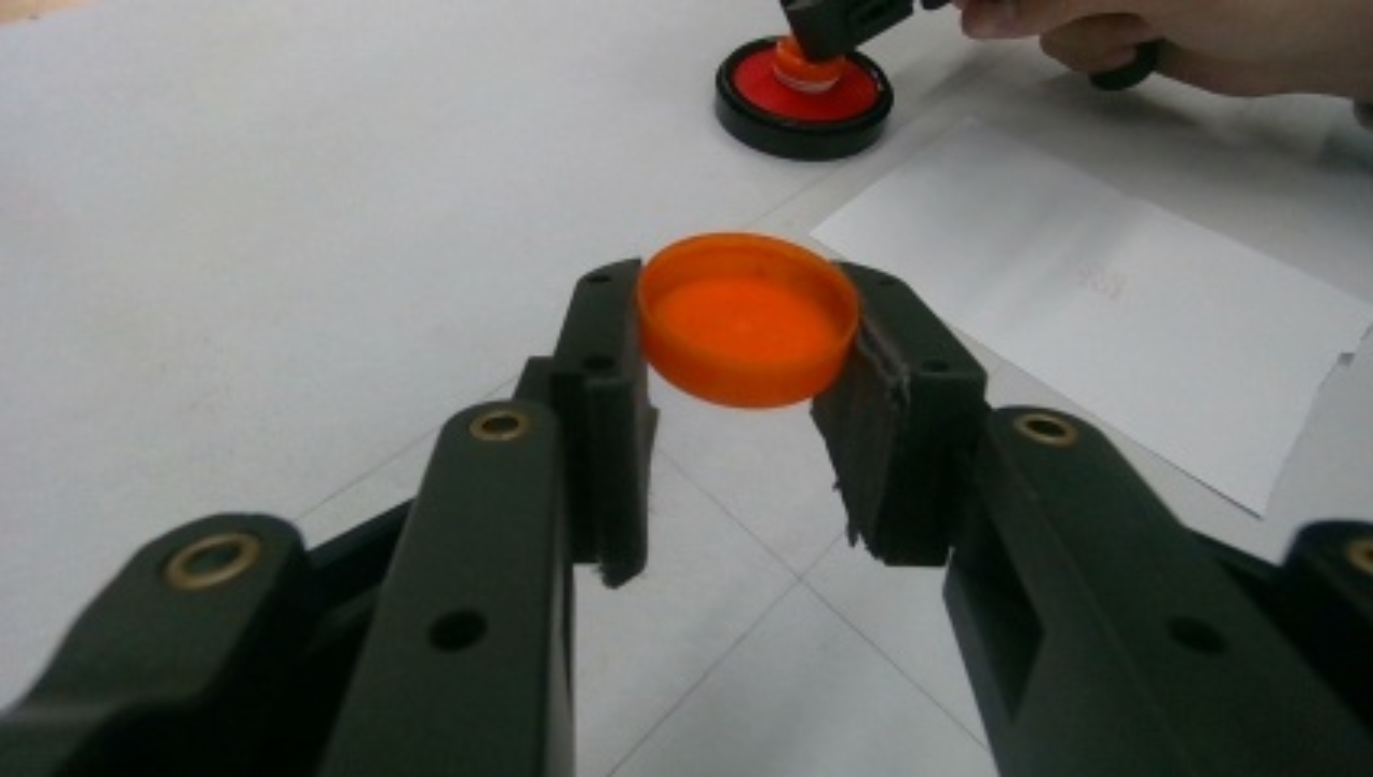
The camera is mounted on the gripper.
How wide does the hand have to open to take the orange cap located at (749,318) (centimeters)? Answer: 3.2 centimeters
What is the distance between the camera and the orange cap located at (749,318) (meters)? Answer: 0.107 meters
